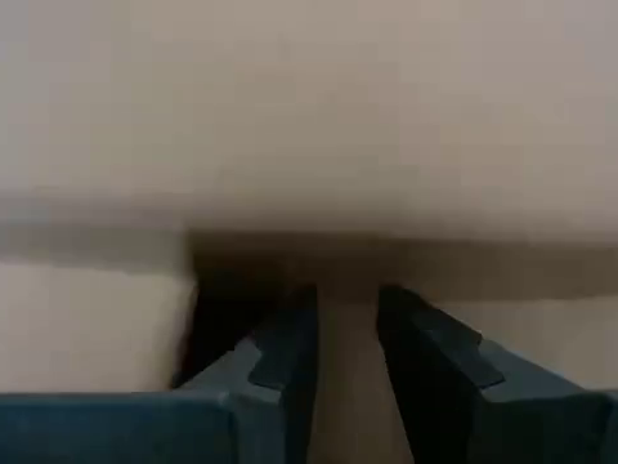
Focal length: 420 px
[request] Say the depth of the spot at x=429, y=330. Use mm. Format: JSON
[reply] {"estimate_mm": 77}
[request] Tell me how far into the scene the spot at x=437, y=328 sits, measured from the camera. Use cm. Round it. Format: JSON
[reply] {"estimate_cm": 8}
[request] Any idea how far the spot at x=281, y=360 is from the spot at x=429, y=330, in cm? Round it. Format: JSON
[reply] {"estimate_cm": 3}
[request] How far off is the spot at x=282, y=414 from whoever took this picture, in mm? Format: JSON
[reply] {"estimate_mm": 51}
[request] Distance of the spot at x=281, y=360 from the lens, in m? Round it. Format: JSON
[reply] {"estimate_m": 0.07}
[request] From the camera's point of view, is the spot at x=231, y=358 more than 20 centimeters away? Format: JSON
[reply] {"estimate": false}
